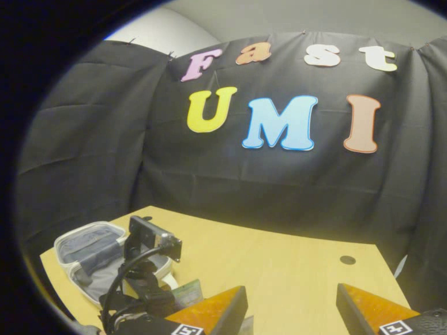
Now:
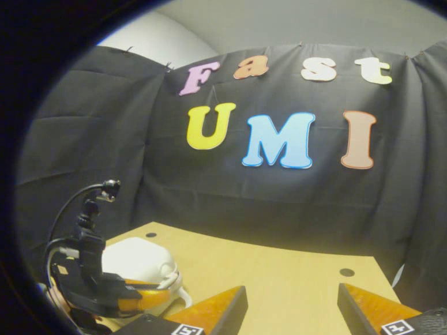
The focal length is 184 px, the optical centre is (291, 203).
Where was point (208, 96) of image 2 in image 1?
[210, 81]
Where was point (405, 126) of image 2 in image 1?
[410, 112]
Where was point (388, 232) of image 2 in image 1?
[391, 220]
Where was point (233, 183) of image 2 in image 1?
[233, 165]
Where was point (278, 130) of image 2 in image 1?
[279, 113]
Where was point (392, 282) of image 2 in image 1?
[394, 273]
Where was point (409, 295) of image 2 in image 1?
[412, 287]
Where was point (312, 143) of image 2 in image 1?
[314, 125]
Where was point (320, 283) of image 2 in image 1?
[320, 272]
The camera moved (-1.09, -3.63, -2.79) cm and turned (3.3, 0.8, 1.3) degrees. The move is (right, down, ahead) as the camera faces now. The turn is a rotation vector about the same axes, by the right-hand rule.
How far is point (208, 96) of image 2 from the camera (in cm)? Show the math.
In image 1: (210, 81)
Lens distortion: too large to triangulate
Depth by eye ≈ 82.8 cm
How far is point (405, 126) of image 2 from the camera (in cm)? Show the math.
In image 1: (410, 112)
Lens distortion: too large to triangulate
Depth by eye ≈ 67.6 cm
